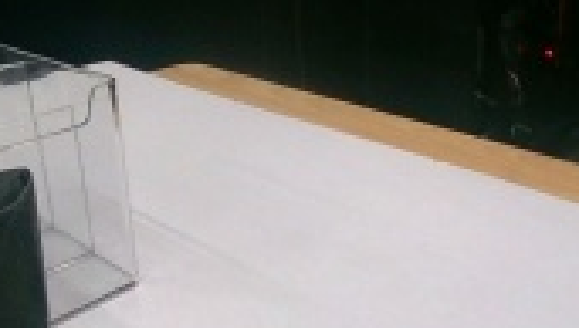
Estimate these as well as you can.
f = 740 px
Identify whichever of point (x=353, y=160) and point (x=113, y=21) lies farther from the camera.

Point (x=113, y=21)

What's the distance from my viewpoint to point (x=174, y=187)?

0.459 m

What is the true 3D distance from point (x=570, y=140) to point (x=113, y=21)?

1.218 m

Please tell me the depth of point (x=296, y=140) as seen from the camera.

0.532 m

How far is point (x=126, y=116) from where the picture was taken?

0.587 m

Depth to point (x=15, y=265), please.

0.084 m

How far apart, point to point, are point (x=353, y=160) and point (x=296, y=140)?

0.056 m

